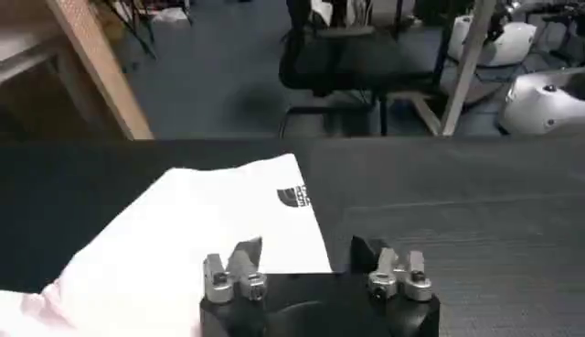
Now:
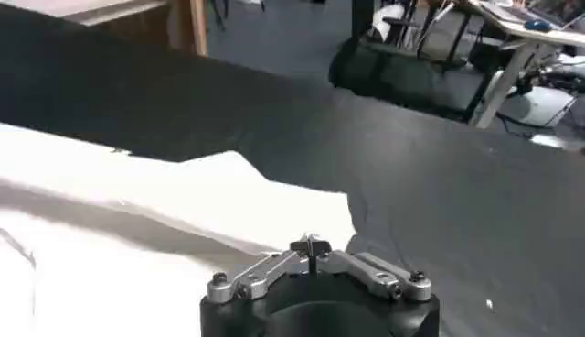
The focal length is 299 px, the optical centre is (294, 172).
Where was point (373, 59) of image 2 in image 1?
[325, 47]
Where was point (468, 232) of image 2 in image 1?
out of view
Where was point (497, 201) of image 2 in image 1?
out of view
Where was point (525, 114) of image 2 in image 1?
[492, 57]
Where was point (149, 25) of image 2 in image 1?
[34, 90]
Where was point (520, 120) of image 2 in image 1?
[489, 63]
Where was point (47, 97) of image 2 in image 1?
out of view
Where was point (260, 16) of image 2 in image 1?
[190, 31]
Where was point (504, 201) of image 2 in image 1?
out of view
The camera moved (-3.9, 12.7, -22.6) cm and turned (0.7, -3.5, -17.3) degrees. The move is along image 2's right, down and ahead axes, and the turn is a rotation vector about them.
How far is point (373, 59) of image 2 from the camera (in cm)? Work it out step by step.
Match in image 1: (325, 47)
Lens distortion: small
With the camera's turn undone = (325, 47) rotated by (-0.7, 3.5, 17.3) degrees = (379, 67)
Disparity in y = 67 - 59 = 8 px, too small to triangulate
Estimated depth ~ 143.1 cm
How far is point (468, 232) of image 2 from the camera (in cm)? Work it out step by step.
Match in image 1: out of view, so can't triangulate
Estimated depth ~ 32.9 cm
